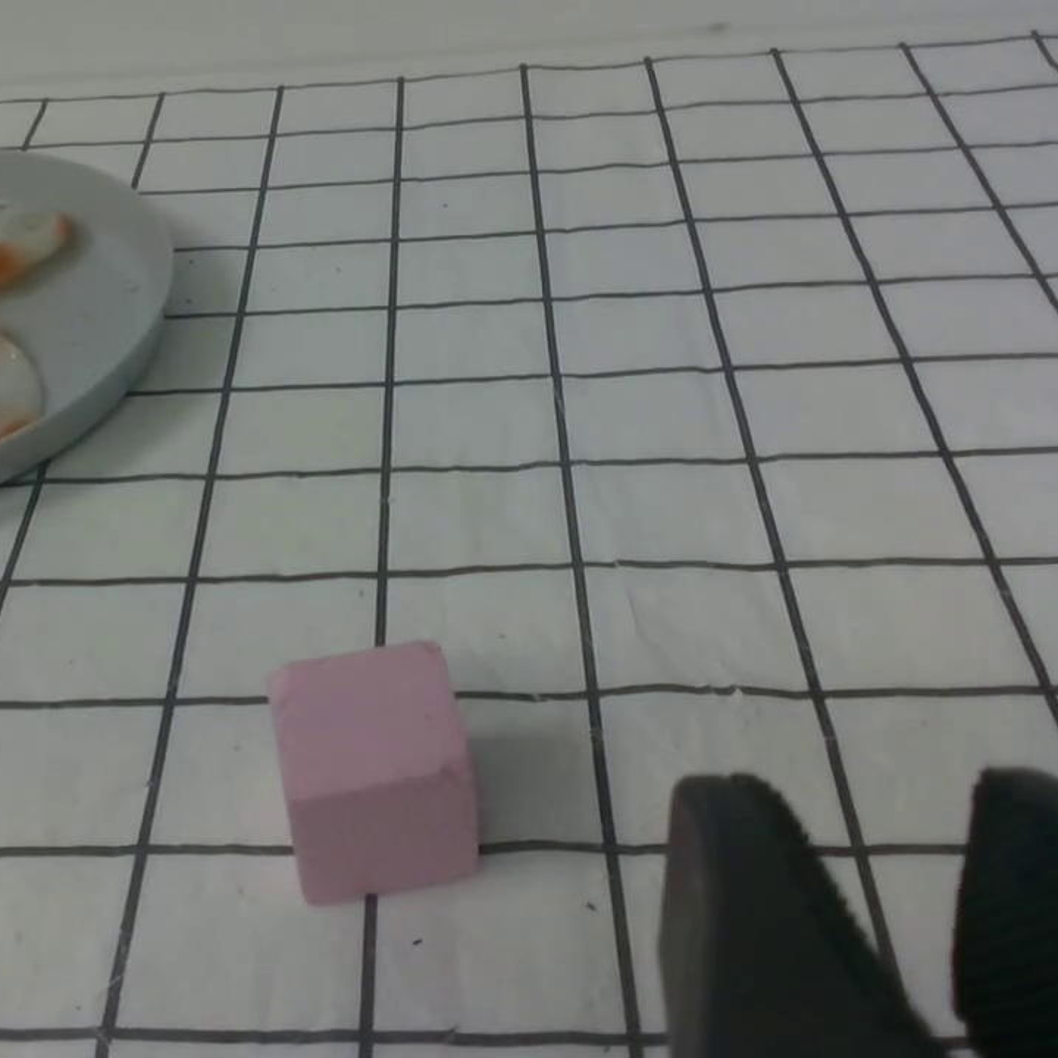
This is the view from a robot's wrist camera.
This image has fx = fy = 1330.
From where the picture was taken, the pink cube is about 24.6cm away.
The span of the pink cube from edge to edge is 3.3cm.
